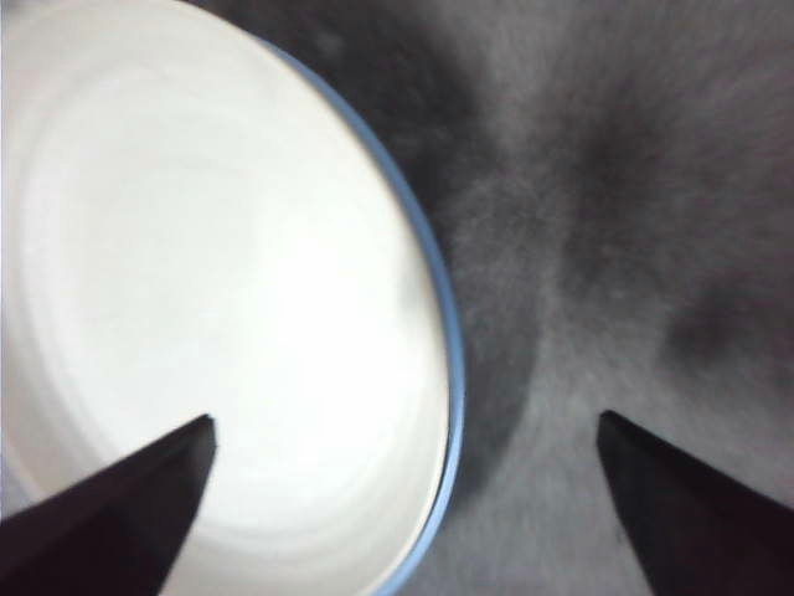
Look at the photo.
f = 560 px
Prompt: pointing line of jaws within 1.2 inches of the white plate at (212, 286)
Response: No.

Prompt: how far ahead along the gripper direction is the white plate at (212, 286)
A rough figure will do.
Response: 8 centimeters or so.

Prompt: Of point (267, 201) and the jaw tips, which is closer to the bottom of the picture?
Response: The jaw tips are closer to the bottom edge than point (267, 201).

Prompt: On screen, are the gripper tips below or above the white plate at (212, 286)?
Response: In the photo, the gripper tips are below the white plate at (212, 286).

